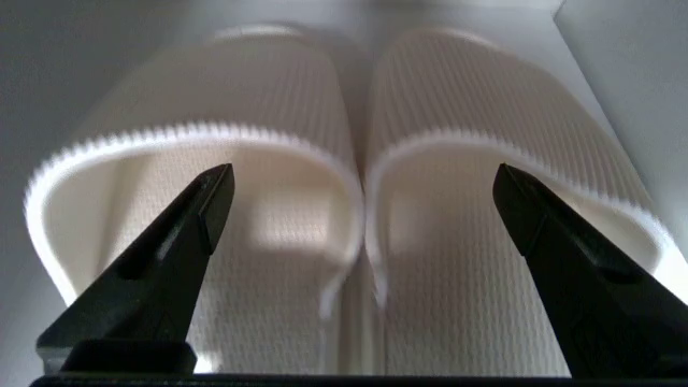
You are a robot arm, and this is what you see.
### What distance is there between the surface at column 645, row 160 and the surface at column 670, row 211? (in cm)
A straight line from the surface at column 645, row 160 to the surface at column 670, row 211 would be 2.9 cm long.

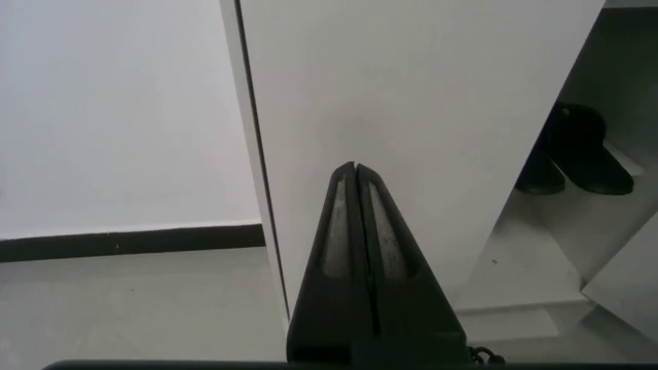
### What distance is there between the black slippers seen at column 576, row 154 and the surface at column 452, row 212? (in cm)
A straight line from the black slippers seen at column 576, row 154 to the surface at column 452, row 212 would be 20.9 cm long.

